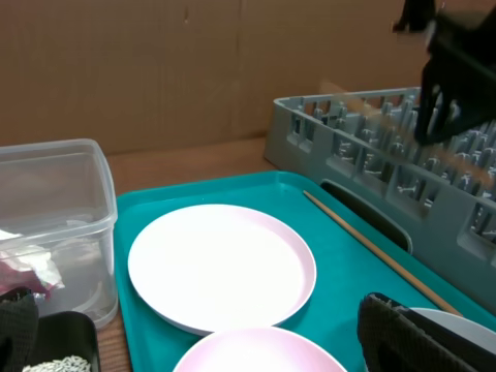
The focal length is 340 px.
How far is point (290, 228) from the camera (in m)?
0.383
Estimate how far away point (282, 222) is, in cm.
43.2
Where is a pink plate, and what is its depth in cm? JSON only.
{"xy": [266, 349], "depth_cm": 23.3}
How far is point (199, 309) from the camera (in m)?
0.303
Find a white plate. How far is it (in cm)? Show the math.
Pixel: (222, 262)
Edges: (132, 279), (311, 255)
Apparent span = √((311 - 132)² + (279 - 255)²) = 181 px
True span ≈ 18.4 cm
Depth = focal length × true span / apparent span = 340 × 18.4 / 181 = 34.6 cm
